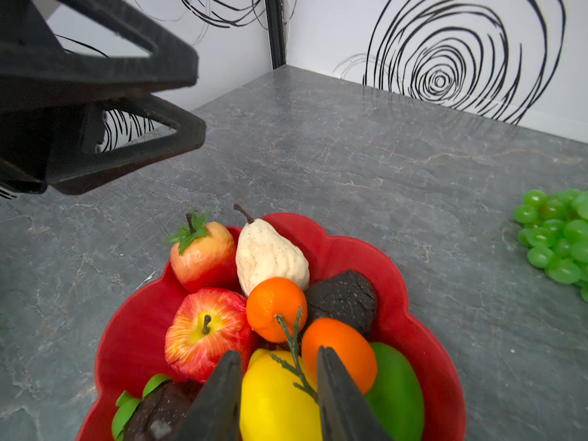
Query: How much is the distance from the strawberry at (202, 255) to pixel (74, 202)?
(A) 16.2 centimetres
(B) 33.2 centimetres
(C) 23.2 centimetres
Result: (B) 33.2 centimetres
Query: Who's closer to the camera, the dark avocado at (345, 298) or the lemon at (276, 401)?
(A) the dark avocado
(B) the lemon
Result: (B) the lemon
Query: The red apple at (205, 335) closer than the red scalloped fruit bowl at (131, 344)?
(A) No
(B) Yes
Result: (B) Yes
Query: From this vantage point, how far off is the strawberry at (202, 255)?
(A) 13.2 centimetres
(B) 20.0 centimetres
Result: (B) 20.0 centimetres
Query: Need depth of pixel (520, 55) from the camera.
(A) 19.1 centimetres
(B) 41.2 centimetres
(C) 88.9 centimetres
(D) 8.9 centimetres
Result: (B) 41.2 centimetres
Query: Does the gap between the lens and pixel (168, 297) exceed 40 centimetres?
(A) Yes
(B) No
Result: (B) No
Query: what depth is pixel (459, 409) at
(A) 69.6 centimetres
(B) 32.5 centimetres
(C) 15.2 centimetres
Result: (C) 15.2 centimetres
